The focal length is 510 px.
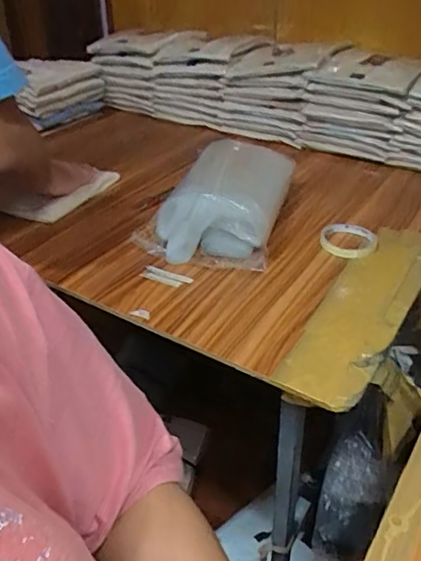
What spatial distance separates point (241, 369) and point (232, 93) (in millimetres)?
826

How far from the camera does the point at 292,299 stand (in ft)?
2.269

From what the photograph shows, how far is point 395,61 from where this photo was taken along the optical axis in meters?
1.126

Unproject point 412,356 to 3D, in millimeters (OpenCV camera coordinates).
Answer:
(338, 128, 857)

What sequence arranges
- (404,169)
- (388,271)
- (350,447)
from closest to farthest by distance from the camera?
(350,447) < (388,271) < (404,169)

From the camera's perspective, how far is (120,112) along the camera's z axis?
137.1cm

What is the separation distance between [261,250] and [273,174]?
21.6cm

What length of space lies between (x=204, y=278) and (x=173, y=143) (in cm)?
69.3

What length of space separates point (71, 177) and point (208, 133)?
17.14 inches

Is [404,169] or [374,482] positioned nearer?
[374,482]

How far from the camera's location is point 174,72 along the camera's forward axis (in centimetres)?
125.7

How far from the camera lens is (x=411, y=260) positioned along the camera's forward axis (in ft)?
2.496

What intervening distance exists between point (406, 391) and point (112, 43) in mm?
1168

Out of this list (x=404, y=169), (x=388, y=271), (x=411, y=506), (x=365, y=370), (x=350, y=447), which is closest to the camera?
(x=411, y=506)

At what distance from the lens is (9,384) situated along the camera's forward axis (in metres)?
0.226

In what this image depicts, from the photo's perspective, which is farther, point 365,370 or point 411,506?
point 365,370

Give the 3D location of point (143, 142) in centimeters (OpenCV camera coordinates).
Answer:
(-17.4, -35.6, 132.6)

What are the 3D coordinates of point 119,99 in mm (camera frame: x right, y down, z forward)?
(-245, -488, 1386)

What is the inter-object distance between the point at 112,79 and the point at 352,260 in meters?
0.918

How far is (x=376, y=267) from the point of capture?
747mm

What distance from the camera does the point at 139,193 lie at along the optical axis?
961 mm

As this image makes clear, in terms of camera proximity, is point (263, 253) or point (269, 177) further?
point (269, 177)

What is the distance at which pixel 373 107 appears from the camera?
1.034 metres
